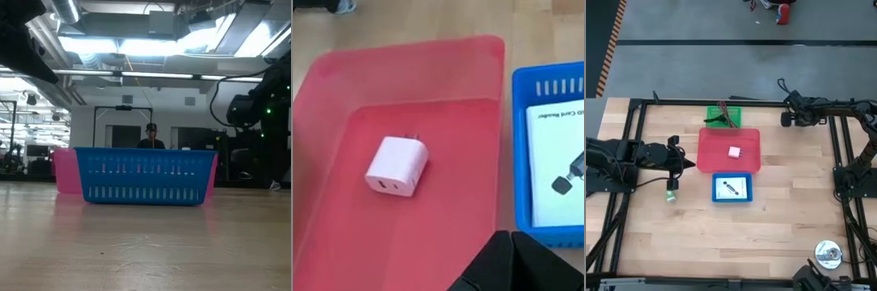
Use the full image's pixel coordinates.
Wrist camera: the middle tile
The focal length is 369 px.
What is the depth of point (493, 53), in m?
0.339
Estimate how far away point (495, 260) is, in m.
0.083
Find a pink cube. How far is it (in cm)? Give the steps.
Location: (396, 165)
Edge pixels: (385, 192), (409, 139)
Apparent size = sqrt((409 - 385)**2 + (192 - 139)**2) = 58 px
True size ~ 5.1 cm
Depth = focal length * true size / apparent size = 369 * 5.1 / 58 = 32.4 cm
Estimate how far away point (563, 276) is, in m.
0.074
